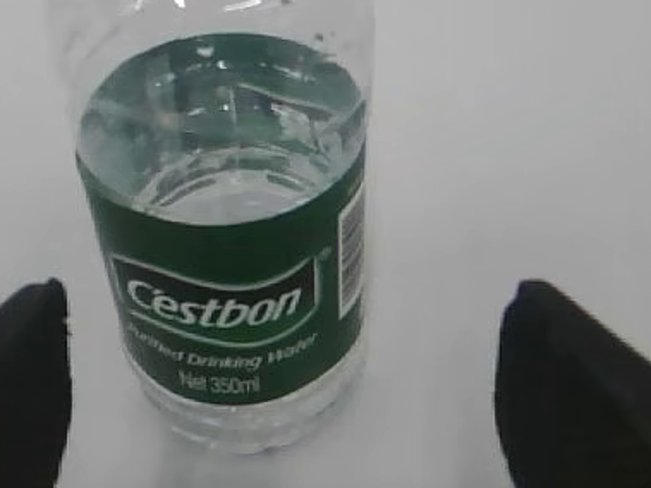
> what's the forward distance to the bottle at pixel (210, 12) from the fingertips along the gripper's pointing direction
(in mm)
Roughly 245 millimetres.
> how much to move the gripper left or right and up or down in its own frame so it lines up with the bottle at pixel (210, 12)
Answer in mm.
Aligning the claw with the bottle at pixel (210, 12) in gripper coordinates takes 24 millimetres to the left and 26 millimetres down.
